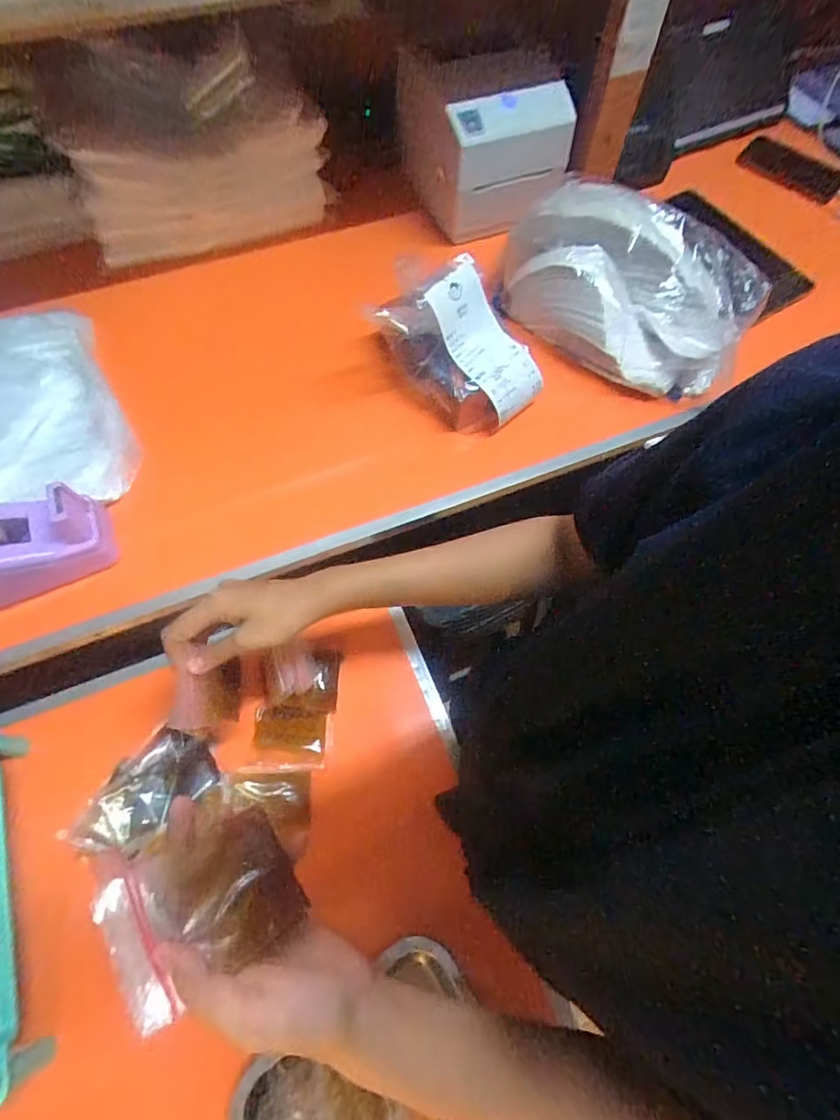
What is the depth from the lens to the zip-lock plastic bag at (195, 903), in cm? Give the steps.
Opposite edges: (109, 958), (282, 843)
True size parallel to the image plane ≈ 11.5 cm
Apparent size = √((282 − 109)² + (958 − 843)²) = 208 px
Focal length ≈ 540 px
Distance from the camera = focal length × true size ÷ apparent size = 540 × 11.5 ÷ 208 = 29.9 cm
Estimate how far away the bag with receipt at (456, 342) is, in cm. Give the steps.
Opposite edges: (415, 283), (502, 426)
True size parallel to the image plane ≈ 19.8 cm
Apparent size = √((502 − 415)² + (426 − 283)²) = 167 px
Distance from the camera = focal length × true size ÷ apparent size = 540 × 19.8 ÷ 167 = 64.0 cm
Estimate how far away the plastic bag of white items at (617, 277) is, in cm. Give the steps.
Opposite edges: (512, 229), (735, 356)
True size parallel to the image plane ≈ 32.0 cm
Apparent size = √((735 − 512)² + (356 − 229)²) = 257 px
Distance from the camera = focal length × true size ÷ apparent size = 540 × 32.0 ÷ 257 = 67.2 cm
